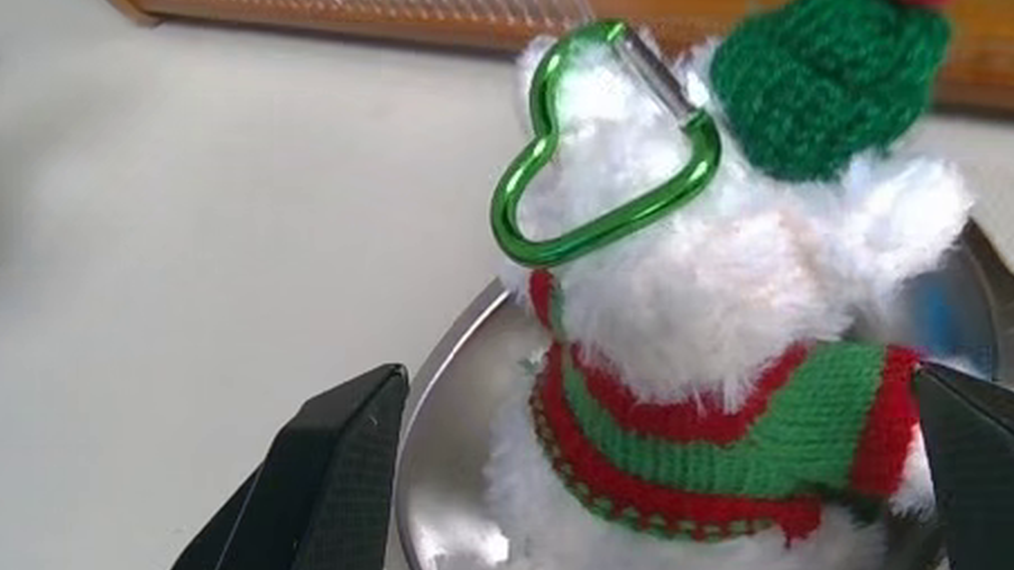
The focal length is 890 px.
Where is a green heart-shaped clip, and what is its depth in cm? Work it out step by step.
Position in the image: (638, 212)
Edge pixels: (495, 235), (671, 78)
Span in pixels = √((671 − 495)² + (235 − 78)²) = 236 px
Real span ≈ 3.8 cm
Distance from the camera = focal length × real span ÷ span in pixels = 890 × 3.8 ÷ 236 = 14.3 cm
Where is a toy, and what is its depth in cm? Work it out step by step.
Position in the image: (703, 452)
Edge pixels: (505, 247), (890, 299)
Span in pixels = √((890 − 505)² + (299 − 247)²) = 388 px
Real span ≈ 6.7 cm
Distance from the camera = focal length × real span ÷ span in pixels = 890 × 6.7 ÷ 388 = 15.4 cm
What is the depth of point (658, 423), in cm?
15.7
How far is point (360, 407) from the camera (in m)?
0.09
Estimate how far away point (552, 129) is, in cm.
14.7
